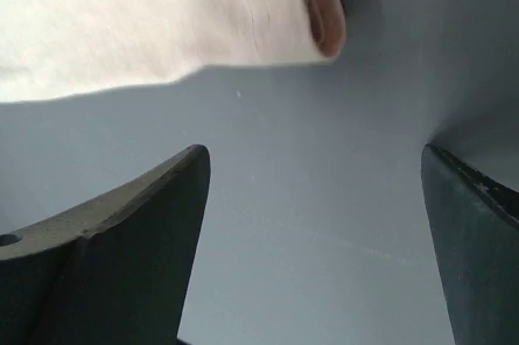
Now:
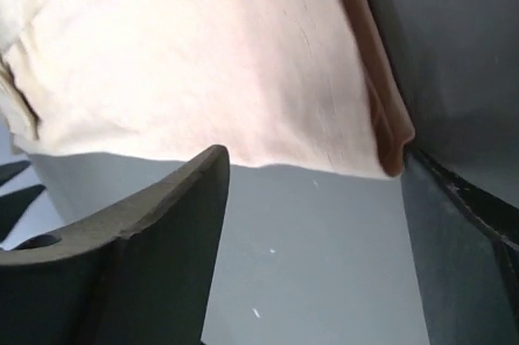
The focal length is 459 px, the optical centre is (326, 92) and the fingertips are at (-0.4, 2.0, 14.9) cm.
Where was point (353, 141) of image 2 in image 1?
[284, 20]
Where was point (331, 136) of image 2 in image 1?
[258, 21]
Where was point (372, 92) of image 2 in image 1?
out of view
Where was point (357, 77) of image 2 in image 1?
out of view
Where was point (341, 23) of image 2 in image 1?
out of view
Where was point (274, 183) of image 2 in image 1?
[192, 100]
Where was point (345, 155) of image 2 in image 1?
[275, 39]
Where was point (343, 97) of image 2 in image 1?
out of view
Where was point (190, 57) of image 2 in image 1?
out of view
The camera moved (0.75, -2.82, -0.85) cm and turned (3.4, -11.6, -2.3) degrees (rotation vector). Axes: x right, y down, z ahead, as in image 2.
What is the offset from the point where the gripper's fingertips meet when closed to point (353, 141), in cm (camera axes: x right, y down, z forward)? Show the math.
Same point in image 1: (284, 20)
Lens distortion: small
Without the rotation = (284, 20) rotated by (-3.4, 11.6, 2.3) degrees = (380, 48)
Shift in y = 48 − 141 = -93 px
Pixels from centre = 48 − 92 = -44 px
Depth = (focal length × move down − pixels from centre × move ahead) / shift = (459 × (-2.82) − (-44) × (-0.85)) / (-93) = (-1294.38 − 37.4) / (-93) = -1331.78 / (-93) = 14.3 cm
Right of the camera = (x − centre x) × depth / focal length = (353 − 326) × 14.3 / 459 = 0.8 cm
Down from the camera = (y − centre y) × depth / focal length = (141 − 92) × 14.3 / 459 = 1.5 cm
From the fingertips = (right, down, depth) − fingertips = (0.8, 1.5, 14.3) − (-0.4, 2.0, 14.9) = (1.2, -0.5, -0.6) cm
Between the fingers? yes
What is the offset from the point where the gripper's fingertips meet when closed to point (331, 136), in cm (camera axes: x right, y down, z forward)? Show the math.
Same point in image 1: (258, 21)
Lens distortion: small
Without the rotation = (258, 21) rotated by (-3.4, 11.6, 2.3) degrees = (354, 48)
Shift in y = 48 − 136 = -88 px
Pixels from centre = 48 − 92 = -44 px
Depth = (focal length × move down − pixels from centre × move ahead) / shift = (459 × (-2.82) − (-44) × (-0.85)) / (-88) = (-1294.38 − 37.4) / (-88) = -1331.78 / (-88) = 15.1 cm
Right of the camera = (x − centre x) × depth / focal length = (331 − 326) × 15.1 / 459 = 0.2 cm
Down from the camera = (y − centre y) × depth / focal length = (136 − 92) × 15.1 / 459 = 1.4 cm
From the fingertips = (right, down, depth) − fingertips = (0.2, 1.4, 15.1) − (-0.4, 2.0, 14.9) = (0.6, -0.6, 0.2) cm
Between the fingers? maybe
